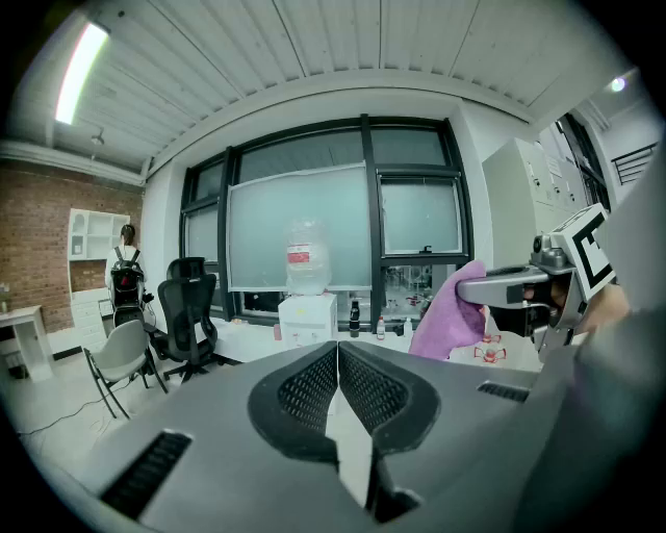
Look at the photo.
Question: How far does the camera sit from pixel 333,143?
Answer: 57.3 in.

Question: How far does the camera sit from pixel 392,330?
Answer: 52.6 in.

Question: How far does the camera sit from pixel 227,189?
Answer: 62.2 in.

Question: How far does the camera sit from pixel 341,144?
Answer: 56.7 in.

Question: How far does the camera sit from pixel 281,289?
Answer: 61.6 in.

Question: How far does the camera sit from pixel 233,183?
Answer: 64.2 in.

